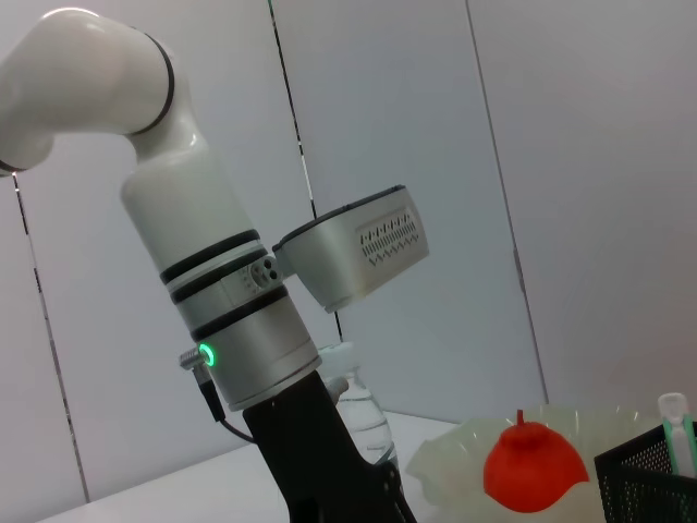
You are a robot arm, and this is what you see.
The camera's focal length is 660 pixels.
Input: distance from camera to the point at (279, 190) in millimeters?
Output: 1020 millimetres
Input: what is distance of the point at (453, 44) to the camera
In millimeters, please.
Output: 727 millimetres
Input: How far off is the point at (266, 56) from whoever took this picture in millimeters?
Output: 1023 millimetres
Input: When you look at this photo, can you tell me which of the two, the point at (61, 242) or the point at (656, 171), is positioned farther away from the camera that took it?
Output: The point at (61, 242)
